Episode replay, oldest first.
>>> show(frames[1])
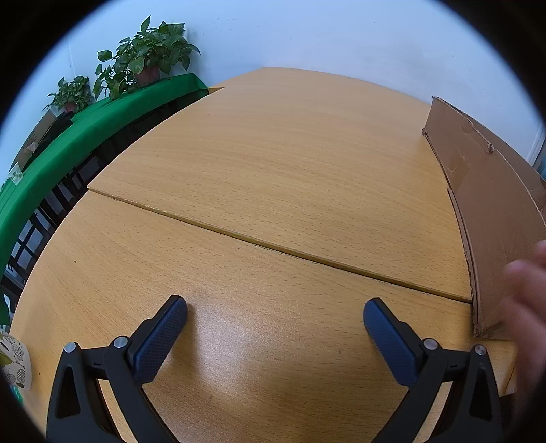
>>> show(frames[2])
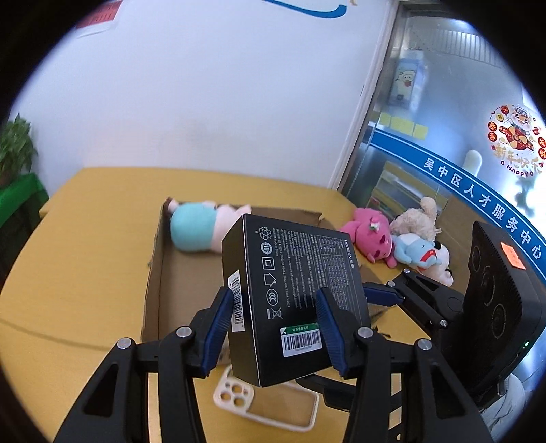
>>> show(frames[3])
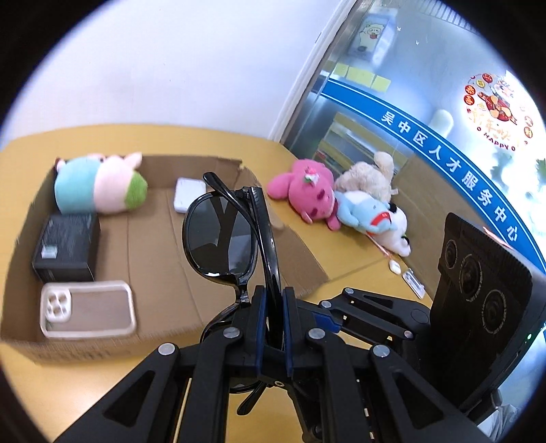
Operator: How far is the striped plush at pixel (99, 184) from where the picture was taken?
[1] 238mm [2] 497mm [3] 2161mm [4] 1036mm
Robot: [1]
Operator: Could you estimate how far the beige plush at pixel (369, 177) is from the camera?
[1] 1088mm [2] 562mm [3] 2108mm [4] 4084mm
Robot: [2]
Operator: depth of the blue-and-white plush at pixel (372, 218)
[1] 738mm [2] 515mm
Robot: [2]
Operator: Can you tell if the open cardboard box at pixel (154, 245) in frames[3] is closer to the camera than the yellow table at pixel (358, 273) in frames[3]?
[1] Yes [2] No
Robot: [1]
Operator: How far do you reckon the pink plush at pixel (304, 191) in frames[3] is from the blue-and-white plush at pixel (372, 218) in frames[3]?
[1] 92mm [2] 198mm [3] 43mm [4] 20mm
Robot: [2]
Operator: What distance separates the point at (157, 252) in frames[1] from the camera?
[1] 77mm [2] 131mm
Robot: [2]
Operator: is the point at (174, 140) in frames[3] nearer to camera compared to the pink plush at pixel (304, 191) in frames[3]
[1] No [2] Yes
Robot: [1]
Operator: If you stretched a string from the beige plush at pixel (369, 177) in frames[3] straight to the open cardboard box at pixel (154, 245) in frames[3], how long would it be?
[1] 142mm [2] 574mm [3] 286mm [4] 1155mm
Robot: [2]
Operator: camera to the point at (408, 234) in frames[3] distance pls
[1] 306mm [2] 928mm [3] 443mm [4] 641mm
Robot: [4]
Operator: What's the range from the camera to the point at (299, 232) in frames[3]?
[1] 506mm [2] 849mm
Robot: [1]
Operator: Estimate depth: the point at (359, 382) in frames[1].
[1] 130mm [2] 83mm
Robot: [2]
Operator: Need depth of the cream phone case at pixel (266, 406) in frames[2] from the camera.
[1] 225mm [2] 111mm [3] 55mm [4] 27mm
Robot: [1]
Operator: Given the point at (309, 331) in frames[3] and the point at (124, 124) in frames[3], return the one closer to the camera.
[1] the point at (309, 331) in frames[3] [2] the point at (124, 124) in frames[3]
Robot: [1]
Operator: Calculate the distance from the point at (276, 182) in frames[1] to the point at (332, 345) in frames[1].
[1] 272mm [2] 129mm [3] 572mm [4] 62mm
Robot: [2]
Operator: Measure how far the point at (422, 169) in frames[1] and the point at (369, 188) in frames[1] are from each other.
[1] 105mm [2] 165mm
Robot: [1]
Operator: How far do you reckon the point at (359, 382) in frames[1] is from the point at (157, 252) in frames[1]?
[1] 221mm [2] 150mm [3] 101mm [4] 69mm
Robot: [2]
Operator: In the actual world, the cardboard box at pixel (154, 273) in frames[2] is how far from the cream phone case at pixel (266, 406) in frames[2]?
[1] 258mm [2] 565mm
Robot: [1]
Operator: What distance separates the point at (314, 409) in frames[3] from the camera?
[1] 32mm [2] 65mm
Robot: [2]
